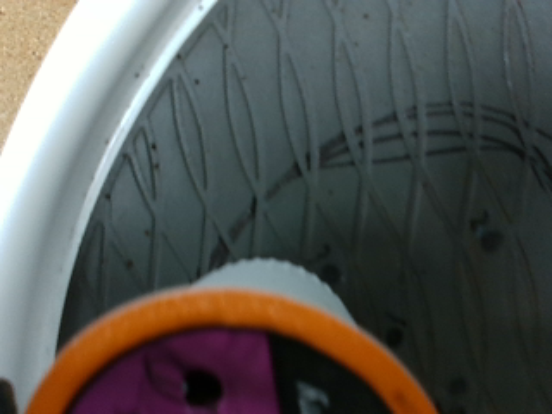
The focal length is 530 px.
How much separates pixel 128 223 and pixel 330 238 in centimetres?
3.9

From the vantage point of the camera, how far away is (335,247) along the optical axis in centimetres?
10.0

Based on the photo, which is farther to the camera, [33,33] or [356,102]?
[33,33]

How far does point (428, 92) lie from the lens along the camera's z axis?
95 mm

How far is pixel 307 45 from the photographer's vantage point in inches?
3.74

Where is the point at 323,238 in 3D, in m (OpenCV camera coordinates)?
(0.007, 0.006, 0.100)

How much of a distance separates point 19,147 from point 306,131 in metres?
0.050

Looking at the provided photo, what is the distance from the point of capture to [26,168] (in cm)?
9.1

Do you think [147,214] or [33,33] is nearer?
[147,214]

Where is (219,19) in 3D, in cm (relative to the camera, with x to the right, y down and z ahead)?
(-1.2, -3.3, 9.5)

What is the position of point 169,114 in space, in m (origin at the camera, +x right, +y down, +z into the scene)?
(-0.021, -0.017, 0.098)

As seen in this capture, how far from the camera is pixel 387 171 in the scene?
0.098 m

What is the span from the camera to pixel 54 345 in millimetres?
104

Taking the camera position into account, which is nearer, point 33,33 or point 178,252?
point 178,252

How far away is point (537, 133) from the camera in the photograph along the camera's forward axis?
95 mm

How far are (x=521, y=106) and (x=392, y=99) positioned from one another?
0.023 m

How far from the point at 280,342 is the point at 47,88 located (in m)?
0.061

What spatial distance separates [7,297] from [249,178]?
0.048 meters

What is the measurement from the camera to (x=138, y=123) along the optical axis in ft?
0.322

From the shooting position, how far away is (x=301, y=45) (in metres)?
0.095
